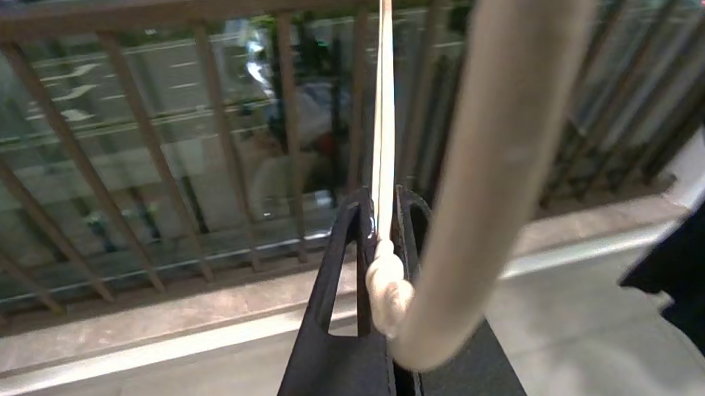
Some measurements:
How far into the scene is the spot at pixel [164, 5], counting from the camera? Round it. 2 feet
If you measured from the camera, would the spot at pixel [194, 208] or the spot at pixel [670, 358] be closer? the spot at pixel [194, 208]
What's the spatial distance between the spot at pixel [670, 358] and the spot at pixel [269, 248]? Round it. 4 feet
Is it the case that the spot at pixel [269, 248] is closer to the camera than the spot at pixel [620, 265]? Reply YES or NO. YES
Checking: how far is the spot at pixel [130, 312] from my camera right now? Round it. 4 feet
